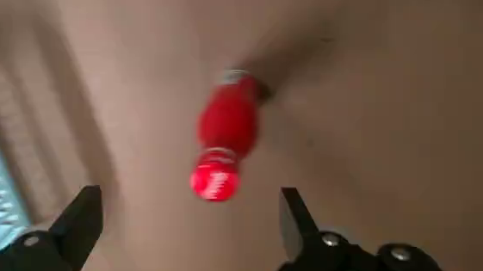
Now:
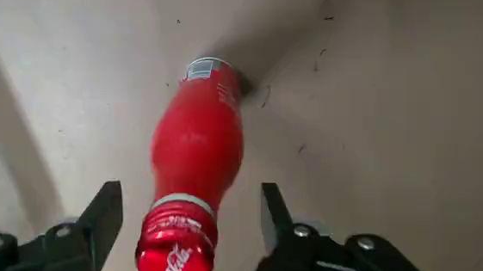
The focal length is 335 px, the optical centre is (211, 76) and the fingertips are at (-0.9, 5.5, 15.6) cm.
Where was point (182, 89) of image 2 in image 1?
[218, 91]
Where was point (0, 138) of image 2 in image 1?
[77, 130]
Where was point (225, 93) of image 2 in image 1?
[248, 95]
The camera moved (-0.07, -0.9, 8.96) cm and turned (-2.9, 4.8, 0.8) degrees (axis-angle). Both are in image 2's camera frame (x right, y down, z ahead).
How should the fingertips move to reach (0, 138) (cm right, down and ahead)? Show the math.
Match in image 1: (77, 130)
Lens distortion: small
With the camera's turn undone = (77, 130) rotated by (2.9, -4.8, -0.8) degrees = (45, 117)
Shift in x = 45 - 0 = 45 px
Pixels from centre = 45 - 211 = -166 px
Depth = (focal length * move right - pixels from centre * move ahead) / shift = (335 * (-0.07) - (-166) * 8.96) / 45 = (-23.45 - (-1487.36)) / 45 = 1463.91 / 45 = 32.5 cm
Right of the camera ~ -20.7 cm
Down from the camera ~ 6.1 cm
Offset = (right, down, depth) - fingertips = (-20.7, 6.1, 32.5) - (-0.9, 5.5, 15.6) = (-19.8, 0.6, 16.9) cm
Between the fingers? no
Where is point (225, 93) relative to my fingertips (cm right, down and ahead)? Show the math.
Match in image 1: (248, 95)
Lens distortion: small
With the camera's turn undone = (248, 95) rotated by (2.9, -4.8, -0.8) degrees = (220, 78)
Shift in y = 78 - 93 = -15 px
Pixels from centre = 78 - 76 = 2 px
Depth = (focal length * move down - pixels from centre * move ahead) / shift = (335 * (-0.9) - 2 * 8.96) / (-15) = (-301.5 - 17.92) / (-15) = -319.42 / (-15) = 21.3 cm
Right of the camera = (x - centre x) * depth / focal length = (225 - 211) * 21.3 / 335 = 0.9 cm
Down from the camera = (y - centre y) * depth / focal length = (93 - 76) * 21.3 / 335 = 1.1 cm
Offset = (right, down, depth) - fingertips = (0.9, 1.1, 21.3) - (-0.9, 5.5, 15.6) = (1.8, -4.4, 5.7) cm
Between the fingers? no
